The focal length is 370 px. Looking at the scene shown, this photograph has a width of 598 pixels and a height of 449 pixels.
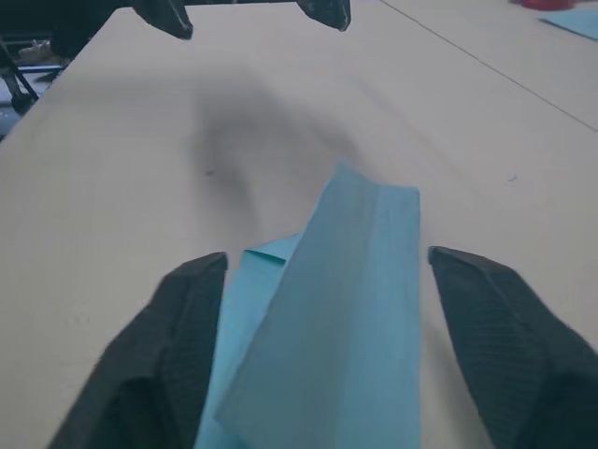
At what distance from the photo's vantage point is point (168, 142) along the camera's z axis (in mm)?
225

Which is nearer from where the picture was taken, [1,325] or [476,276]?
[476,276]

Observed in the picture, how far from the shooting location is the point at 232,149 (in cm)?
22.2

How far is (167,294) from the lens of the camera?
74 mm

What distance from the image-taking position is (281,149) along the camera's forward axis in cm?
22.4

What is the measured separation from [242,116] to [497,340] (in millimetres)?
222

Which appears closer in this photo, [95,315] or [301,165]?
[95,315]

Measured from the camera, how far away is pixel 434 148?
235 millimetres

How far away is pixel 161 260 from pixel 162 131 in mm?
115

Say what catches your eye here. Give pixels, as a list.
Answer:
- ridge (345,282)

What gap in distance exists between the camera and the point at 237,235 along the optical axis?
0.167 m

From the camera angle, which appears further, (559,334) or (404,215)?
(404,215)

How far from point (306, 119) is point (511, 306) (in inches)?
8.24

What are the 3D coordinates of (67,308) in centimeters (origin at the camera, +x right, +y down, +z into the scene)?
(-8.7, 3.2, 13.6)

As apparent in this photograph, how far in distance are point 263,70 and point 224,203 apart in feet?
0.600

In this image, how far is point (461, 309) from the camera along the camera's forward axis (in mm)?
84

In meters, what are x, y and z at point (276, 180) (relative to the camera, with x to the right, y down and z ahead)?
(-0.013, -0.023, 0.200)

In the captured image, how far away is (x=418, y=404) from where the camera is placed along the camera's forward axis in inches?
4.16
